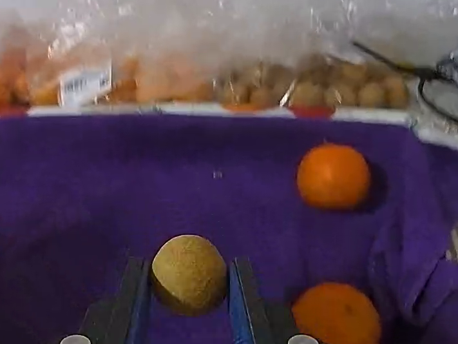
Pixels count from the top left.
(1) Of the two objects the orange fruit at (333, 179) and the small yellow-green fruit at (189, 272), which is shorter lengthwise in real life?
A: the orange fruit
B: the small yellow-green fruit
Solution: B
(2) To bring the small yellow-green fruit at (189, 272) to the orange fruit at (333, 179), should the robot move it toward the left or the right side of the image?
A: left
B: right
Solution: B
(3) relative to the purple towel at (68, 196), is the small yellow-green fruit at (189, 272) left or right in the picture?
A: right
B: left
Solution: A
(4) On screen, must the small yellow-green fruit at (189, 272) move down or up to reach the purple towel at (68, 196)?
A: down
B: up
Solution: B
